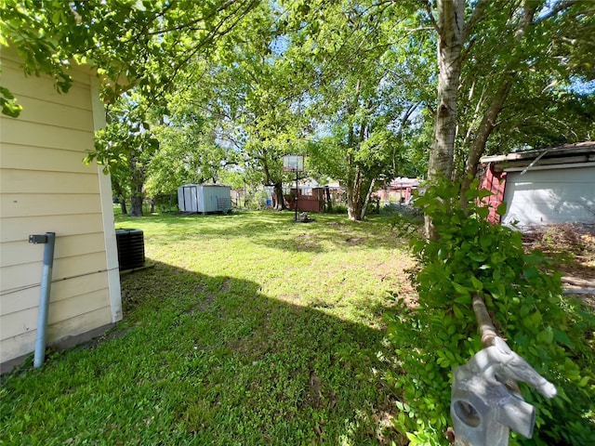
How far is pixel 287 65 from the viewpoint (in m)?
3.52

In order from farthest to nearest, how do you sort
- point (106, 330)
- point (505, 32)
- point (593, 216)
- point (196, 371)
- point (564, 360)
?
1. point (593, 216)
2. point (505, 32)
3. point (106, 330)
4. point (196, 371)
5. point (564, 360)

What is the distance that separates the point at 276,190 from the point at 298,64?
13464 millimetres

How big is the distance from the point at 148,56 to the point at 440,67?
8.97 feet

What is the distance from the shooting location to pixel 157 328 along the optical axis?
2.59 m

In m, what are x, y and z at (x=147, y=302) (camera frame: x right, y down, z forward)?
(-1.94, 1.03, 3.19)

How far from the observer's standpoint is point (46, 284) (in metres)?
2.09

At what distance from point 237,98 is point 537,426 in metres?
14.0

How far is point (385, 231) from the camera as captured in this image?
8180mm

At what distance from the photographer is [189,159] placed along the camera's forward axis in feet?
46.5

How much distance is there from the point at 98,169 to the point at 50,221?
62 cm

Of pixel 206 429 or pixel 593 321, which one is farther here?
pixel 206 429

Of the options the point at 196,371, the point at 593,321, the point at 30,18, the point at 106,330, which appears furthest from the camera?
the point at 106,330

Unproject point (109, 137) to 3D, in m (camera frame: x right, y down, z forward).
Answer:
(-1.40, -0.64, 1.84)

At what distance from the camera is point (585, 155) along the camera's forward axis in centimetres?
577

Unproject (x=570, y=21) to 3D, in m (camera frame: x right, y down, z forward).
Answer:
(2.99, -2.20, 2.70)

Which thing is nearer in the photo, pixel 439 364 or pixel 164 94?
pixel 439 364

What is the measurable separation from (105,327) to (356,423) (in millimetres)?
2604

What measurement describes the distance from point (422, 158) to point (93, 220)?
8.85 meters

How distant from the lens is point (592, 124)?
16.5ft

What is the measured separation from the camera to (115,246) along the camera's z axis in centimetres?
267

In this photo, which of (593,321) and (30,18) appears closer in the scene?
(593,321)

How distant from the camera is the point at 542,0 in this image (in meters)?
2.45
